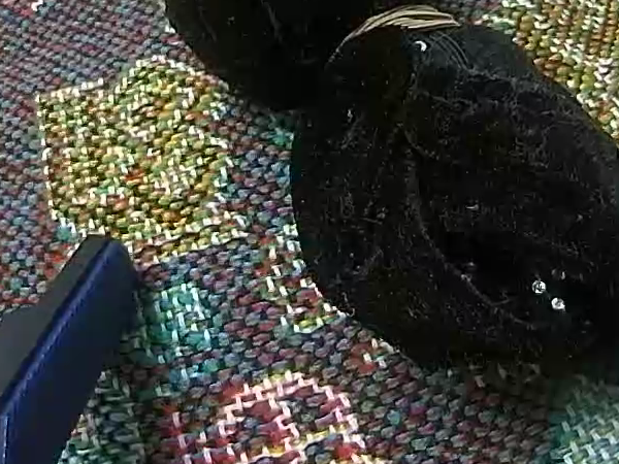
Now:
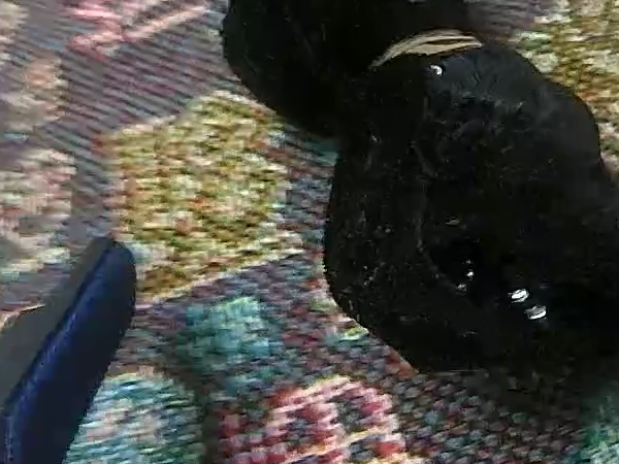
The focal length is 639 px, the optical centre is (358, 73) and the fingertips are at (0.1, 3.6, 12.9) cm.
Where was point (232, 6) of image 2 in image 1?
out of view
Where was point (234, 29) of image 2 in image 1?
out of view
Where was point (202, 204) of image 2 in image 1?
[136, 179]
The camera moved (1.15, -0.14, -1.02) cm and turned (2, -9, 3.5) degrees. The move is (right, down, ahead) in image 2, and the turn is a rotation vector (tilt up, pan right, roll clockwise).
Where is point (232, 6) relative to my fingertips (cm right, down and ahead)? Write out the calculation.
In image 1: out of view, so can't triangulate
Depth ≈ 13.7 cm
Right of the camera = (x - centre x) · depth / focal length = (232 - 358) · 13.7 / 639 = -2.7 cm
Down from the camera = (y - centre y) · depth / focal length = (6 - 73) · 13.7 / 639 = -1.4 cm
From the fingertips = (right, down, depth) - fingertips = (-2.7, -1.4, 13.7) - (0.1, 3.6, 12.9) = (-2.8, -5.0, 0.8) cm
If I closed now, would that point be between the fingertips? no
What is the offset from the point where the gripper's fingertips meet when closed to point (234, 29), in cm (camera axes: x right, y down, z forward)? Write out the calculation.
In image 1: out of view, so can't triangulate
Depth ≈ 13.7 cm
Right of the camera = (x - centre x) · depth / focal length = (234 - 358) · 13.7 / 639 = -2.7 cm
Down from the camera = (y - centre y) · depth / focal length = (29 - 73) · 13.7 / 639 = -0.9 cm
From the fingertips = (right, down, depth) - fingertips = (-2.7, -0.9, 13.7) - (0.1, 3.6, 12.9) = (-2.8, -4.5, 0.8) cm
If I closed now, would that point be between the fingertips? no
